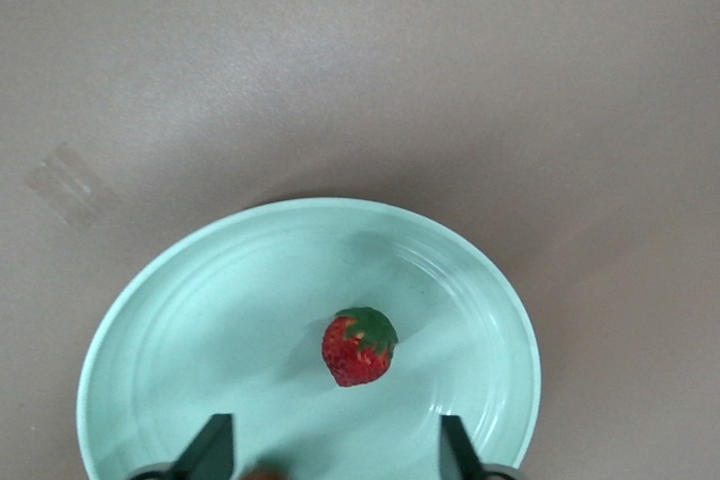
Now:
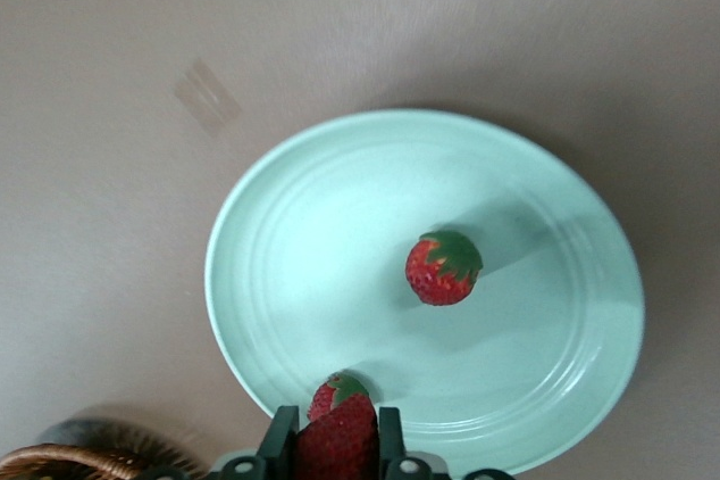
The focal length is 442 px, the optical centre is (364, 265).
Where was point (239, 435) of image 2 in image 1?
out of view
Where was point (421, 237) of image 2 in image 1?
[337, 314]
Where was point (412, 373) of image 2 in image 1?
[330, 463]
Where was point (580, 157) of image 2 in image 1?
[465, 232]
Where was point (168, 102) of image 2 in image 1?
[17, 193]
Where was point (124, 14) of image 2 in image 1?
out of view
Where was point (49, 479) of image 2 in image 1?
out of view
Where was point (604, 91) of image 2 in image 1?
[477, 178]
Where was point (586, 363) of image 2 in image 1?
[494, 415]
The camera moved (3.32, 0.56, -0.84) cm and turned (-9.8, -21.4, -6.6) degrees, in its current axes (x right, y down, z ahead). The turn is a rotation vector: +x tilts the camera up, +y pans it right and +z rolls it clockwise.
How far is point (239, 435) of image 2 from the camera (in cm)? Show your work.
In image 1: out of view, so can't triangulate
Depth by eye ≈ 30.0 cm
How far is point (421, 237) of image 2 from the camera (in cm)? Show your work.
In image 1: (337, 314)
Lens distortion: small
With the camera's turn undone = (337, 314) rotated by (9.8, 21.4, 6.6) degrees = (505, 244)
Shift in x = 505 - 421 = 84 px
Pixels from centre = 505 - 364 = 141 px
Depth = (focal length * move right - pixels from centre * move ahead) / shift = (442 * 3.32 - 141 * (-0.84)) / 84 = (1467.44 - (-118.44)) / 84 = 1585.88 / 84 = 18.9 cm
